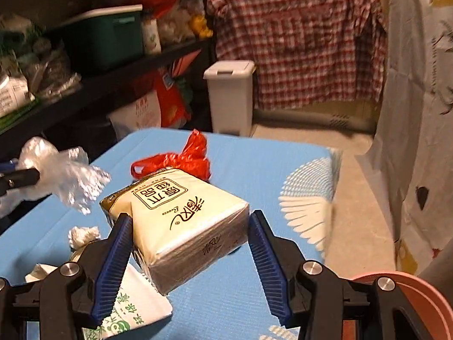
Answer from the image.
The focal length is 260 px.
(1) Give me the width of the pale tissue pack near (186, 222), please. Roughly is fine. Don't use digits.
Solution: five centimetres
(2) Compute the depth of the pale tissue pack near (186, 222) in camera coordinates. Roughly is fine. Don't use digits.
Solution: eleven centimetres
